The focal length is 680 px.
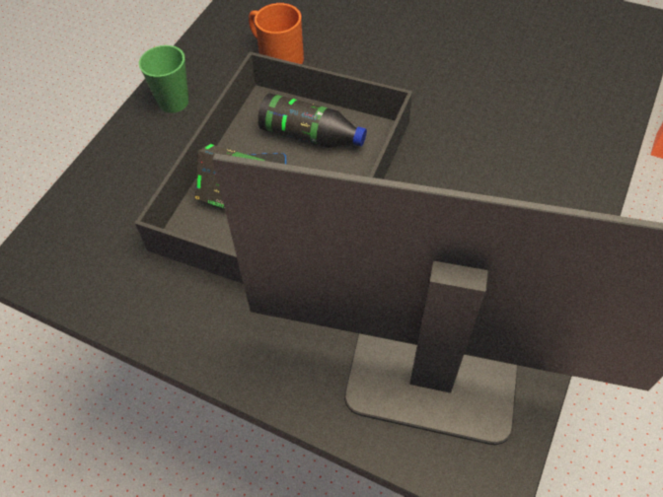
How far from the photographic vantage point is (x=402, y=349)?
94.5 centimetres

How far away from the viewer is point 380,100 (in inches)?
45.90

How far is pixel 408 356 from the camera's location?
93.9 cm

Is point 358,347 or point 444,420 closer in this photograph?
point 444,420

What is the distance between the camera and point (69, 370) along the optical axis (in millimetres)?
1872

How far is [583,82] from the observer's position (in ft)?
4.067

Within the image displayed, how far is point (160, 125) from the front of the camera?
1206 millimetres

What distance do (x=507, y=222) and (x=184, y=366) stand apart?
1.713ft

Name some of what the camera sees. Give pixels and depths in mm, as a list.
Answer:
- mug (280, 40): 1209 mm
- monitor (528, 264): 676 mm
- bottle (307, 122): 1119 mm
- cup (170, 84): 1157 mm

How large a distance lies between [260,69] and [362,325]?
571mm

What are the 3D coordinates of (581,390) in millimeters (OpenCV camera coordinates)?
(657, 375, 1819)

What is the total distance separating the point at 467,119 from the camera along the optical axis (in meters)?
1.196

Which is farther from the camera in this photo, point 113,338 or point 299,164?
point 299,164

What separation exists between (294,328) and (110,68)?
1.949m

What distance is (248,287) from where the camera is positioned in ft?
2.782

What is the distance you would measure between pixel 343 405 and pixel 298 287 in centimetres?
19.6

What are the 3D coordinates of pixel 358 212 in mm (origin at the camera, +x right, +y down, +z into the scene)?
(26, -35, 666)
